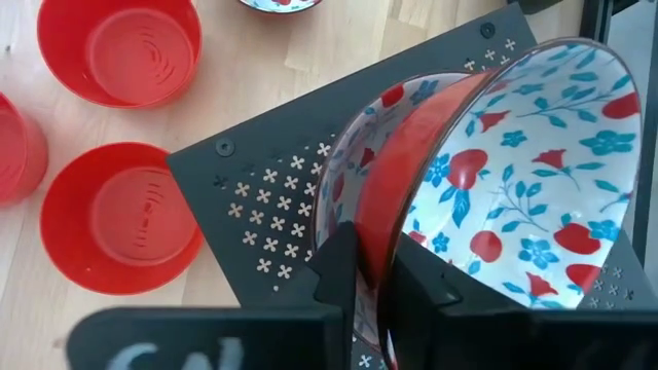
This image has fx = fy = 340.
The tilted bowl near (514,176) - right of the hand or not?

Yep.

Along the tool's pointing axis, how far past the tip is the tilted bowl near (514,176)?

~5 cm.

